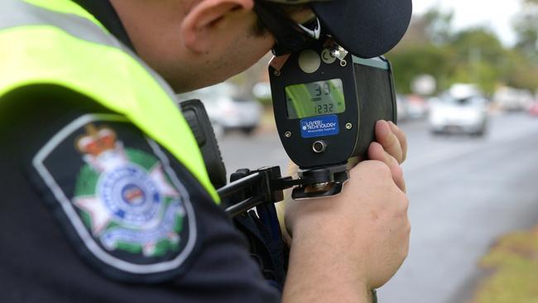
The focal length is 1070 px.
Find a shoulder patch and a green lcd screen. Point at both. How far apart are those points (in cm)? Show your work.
Shoulder patch: pixel (118, 195), depth ~ 61.1 cm
Green lcd screen: pixel (314, 98), depth ~ 85.6 cm
Difference across the image ~ 14.0 cm
Depth difference = 85.6 - 61.1 = 24.5 cm
Total distance = sqrt(difference across the image**2 + depth difference**2) = sqrt(14.0**2 + 24.5**2) = 28.2 cm
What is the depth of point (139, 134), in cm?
63.2
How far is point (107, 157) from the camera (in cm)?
61.5
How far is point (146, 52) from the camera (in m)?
0.73
